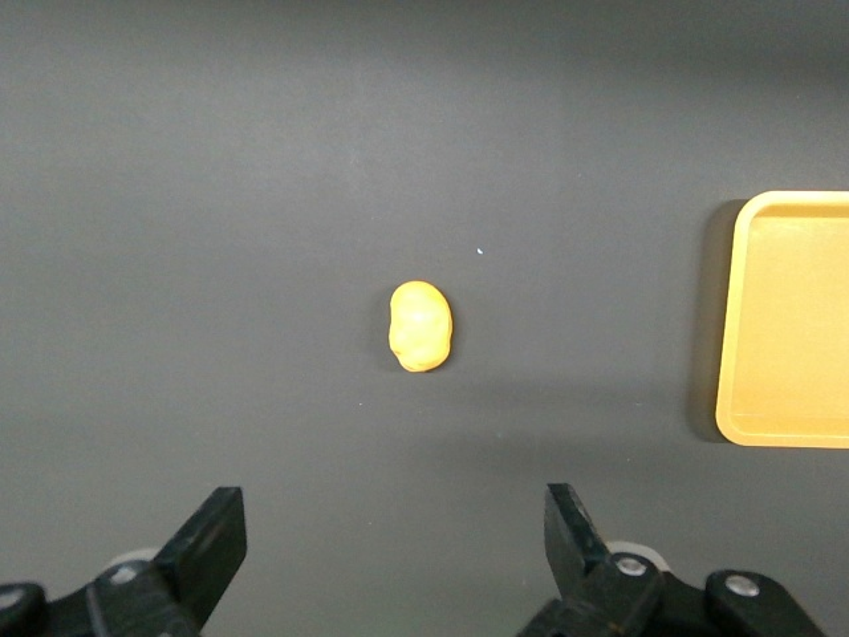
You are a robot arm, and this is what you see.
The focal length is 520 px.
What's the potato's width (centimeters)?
6.4
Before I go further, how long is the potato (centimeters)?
9.3
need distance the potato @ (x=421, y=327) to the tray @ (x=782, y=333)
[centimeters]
38.7
